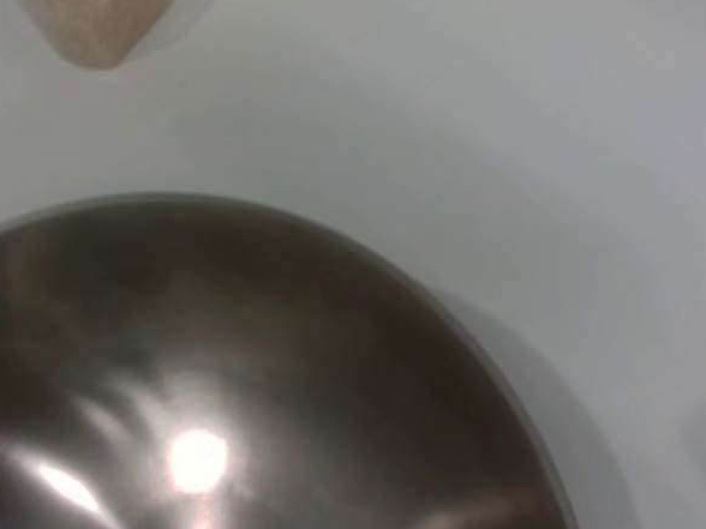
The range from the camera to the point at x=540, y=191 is 29.6 cm.
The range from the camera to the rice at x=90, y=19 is 31.3 cm.
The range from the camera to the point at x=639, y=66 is 31.9 cm.
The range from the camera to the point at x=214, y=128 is 31.7 cm.
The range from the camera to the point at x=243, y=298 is 28.5 cm.
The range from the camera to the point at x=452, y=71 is 32.3 cm.
